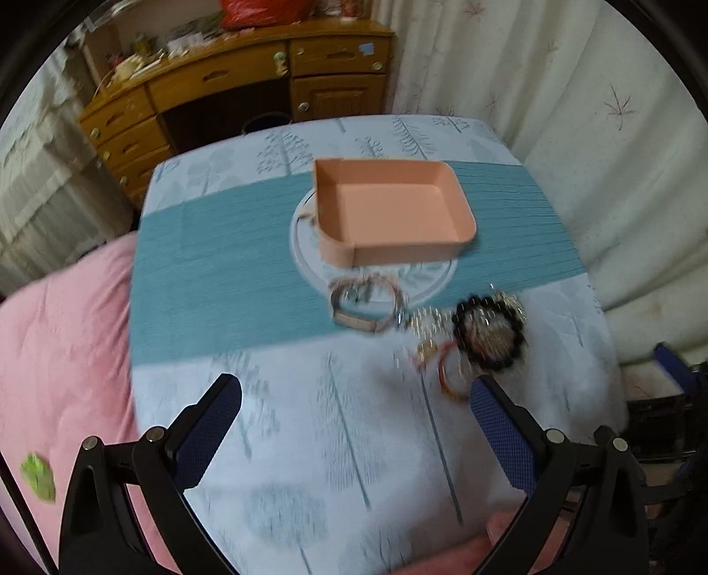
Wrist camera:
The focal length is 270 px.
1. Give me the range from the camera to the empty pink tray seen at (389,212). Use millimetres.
Approx. 327mm.
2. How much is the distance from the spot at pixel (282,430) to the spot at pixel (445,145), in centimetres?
Approx. 47.9cm.
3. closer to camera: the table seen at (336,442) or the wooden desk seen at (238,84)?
The table.
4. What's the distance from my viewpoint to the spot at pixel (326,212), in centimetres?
Approx. 31.3cm.
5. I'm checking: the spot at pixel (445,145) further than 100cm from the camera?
No.
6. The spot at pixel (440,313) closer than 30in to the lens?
Yes.
